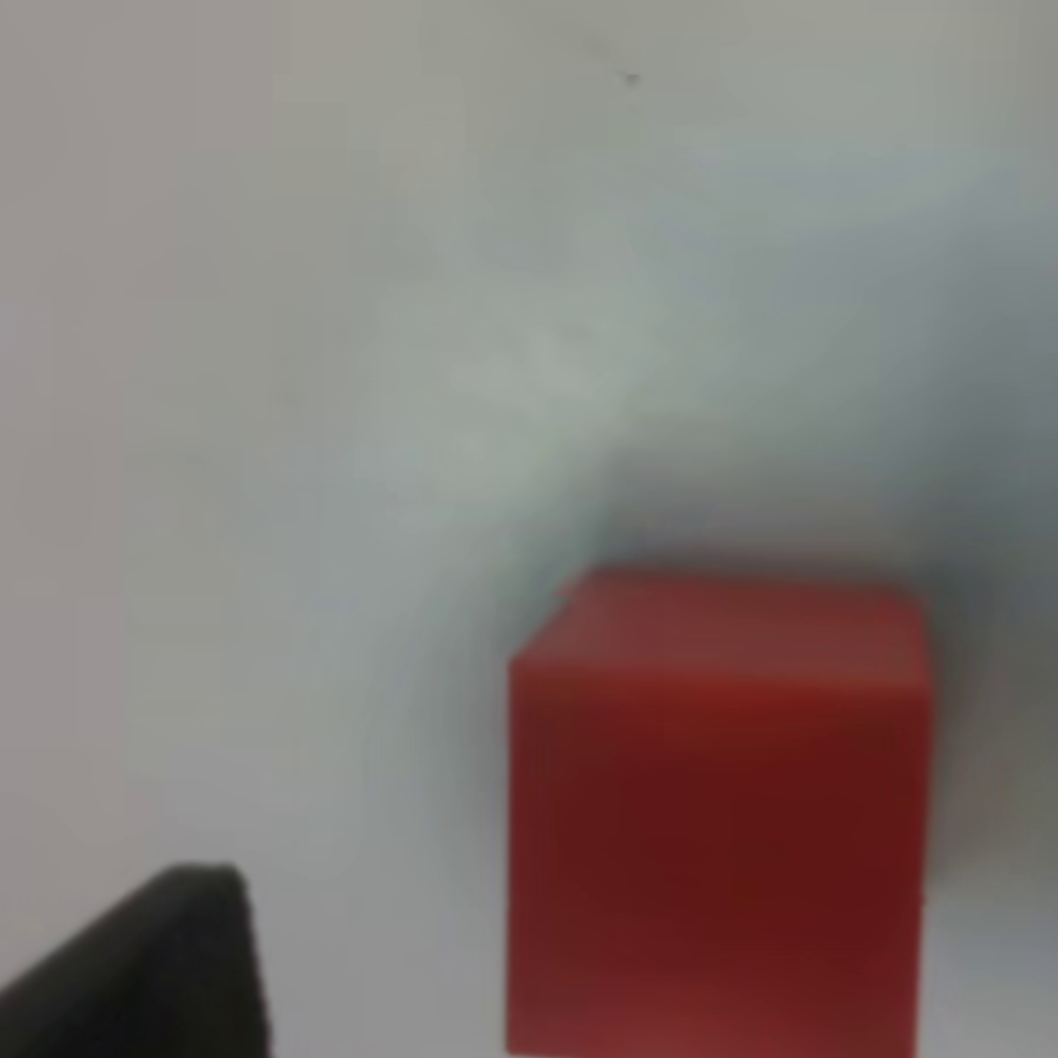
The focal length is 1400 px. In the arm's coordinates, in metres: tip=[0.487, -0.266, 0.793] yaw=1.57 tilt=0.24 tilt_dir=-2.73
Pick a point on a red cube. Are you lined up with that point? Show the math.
Red cube: pixel (723, 816)
Going straight down, the gripper lands at: (778, 865)
Gap right in the image ~ -0.005 m
Gap up in the image ~ 0.005 m
Image right, in the arm's axes = (cos(yaw), sin(yaw)) = (cos(1.57), sin(1.57)) = (0.001, 1.000)
Image up, in the arm's axes = (-sin(yaw), cos(yaw)) = (-1.000, 0.001)
Move = gap right * image right + gap up * image up = -0.005 * (0.001, 1.000) + 0.005 * (-1.000, 0.001) = (-0.005, -0.005) m
Goal = tip + move = (0.487, -0.266) + (-0.005, -0.005) = (0.482, -0.271) m
Length of the move = sqrt((-0.005)**2 + (-0.005)**2) = 0.007 m
Lined up (within 0.02 m)? 0.007 < 0.02, so yes
